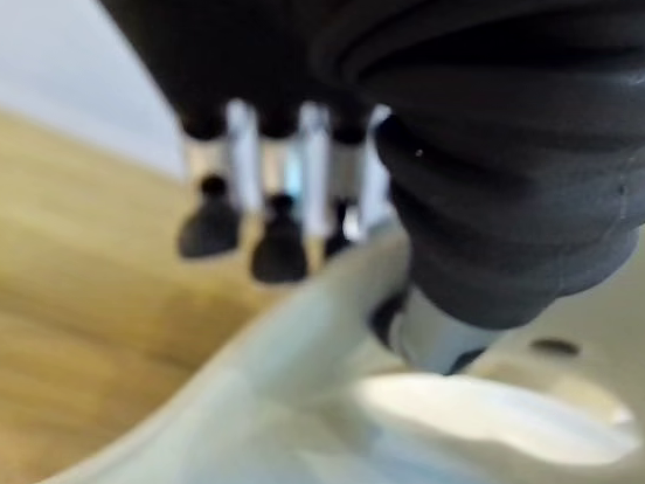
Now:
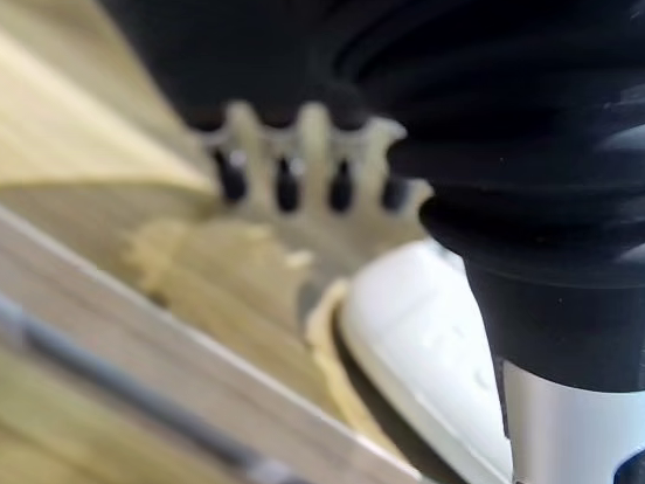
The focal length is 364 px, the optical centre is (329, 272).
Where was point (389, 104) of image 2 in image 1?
on the gripper
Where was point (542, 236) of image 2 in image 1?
on the gripper
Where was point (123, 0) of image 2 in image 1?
on the gripper
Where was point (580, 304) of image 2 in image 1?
on the gripper
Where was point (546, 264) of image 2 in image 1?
on the gripper
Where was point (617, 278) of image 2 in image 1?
on the gripper
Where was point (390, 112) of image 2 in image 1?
on the gripper
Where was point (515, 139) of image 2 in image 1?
on the gripper
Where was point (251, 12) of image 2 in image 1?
on the gripper
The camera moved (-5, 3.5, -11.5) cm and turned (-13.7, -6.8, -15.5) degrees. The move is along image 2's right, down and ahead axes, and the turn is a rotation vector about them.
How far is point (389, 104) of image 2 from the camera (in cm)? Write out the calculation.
In image 1: it moves with the camera, so can't triangulate
Depth ≈ 7.3 cm
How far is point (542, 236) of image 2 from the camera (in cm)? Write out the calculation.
In image 1: it moves with the camera, so can't triangulate
Depth ≈ 7.2 cm
